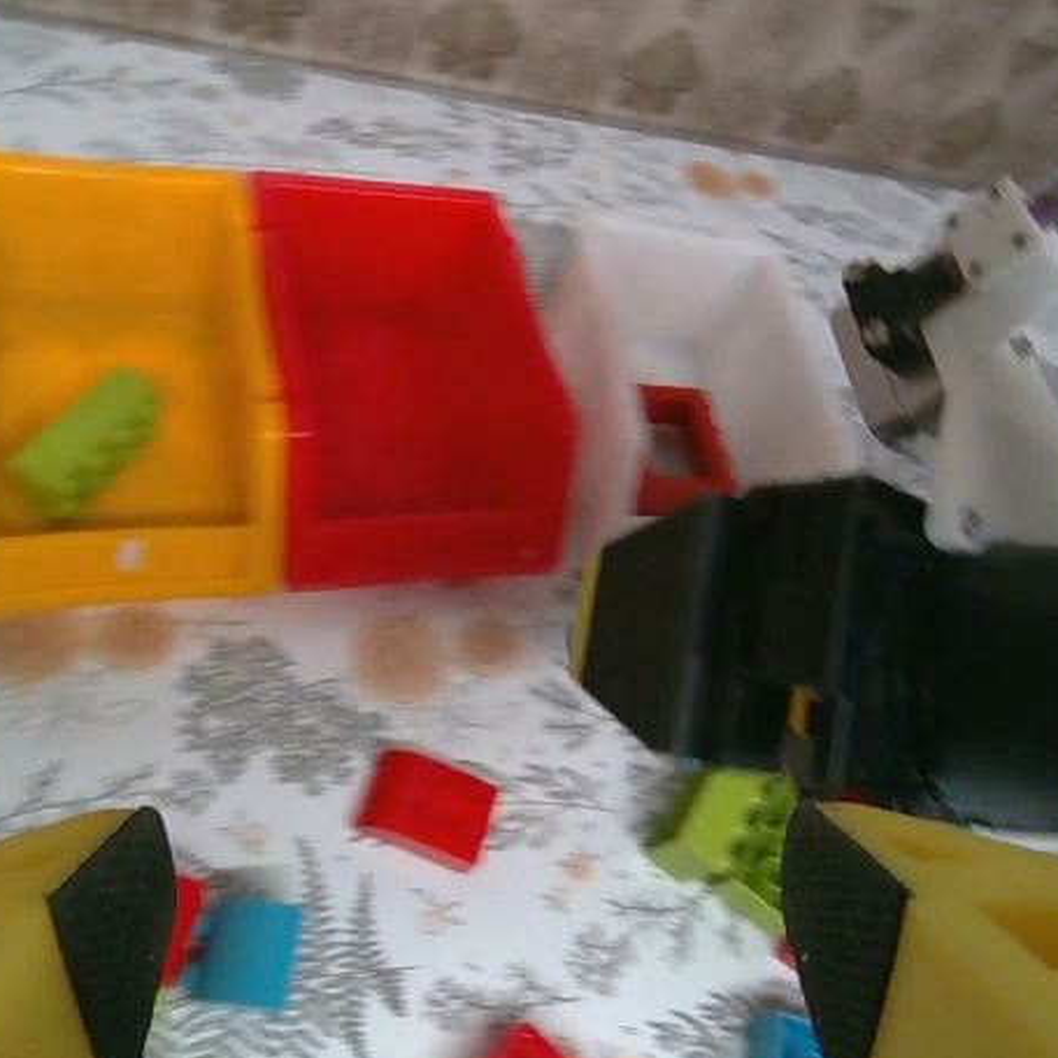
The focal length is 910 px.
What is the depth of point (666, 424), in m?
0.482
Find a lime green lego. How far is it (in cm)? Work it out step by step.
Pixel: (103, 433)
Edges: (30, 500), (155, 389)
Span in the image = √((155 − 30)² + (500 − 389)²) = 167 px
True span ≈ 6.6 cm
Depth = focal length × true span ÷ span in the image = 910 × 6.6 ÷ 167 = 36.0 cm
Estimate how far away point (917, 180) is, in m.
0.731
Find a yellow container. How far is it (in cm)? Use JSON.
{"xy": [75, 270], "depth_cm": 41.0}
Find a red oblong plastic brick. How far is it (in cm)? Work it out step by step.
Pixel: (429, 805)
Edges: (369, 783), (488, 831)
Span in the image = √((488 − 369)² + (831 − 783)²) = 128 px
True span ≈ 4.8 cm
Depth = focal length × true span ÷ span in the image = 910 × 4.8 ÷ 128 = 34.1 cm
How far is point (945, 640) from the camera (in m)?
0.175
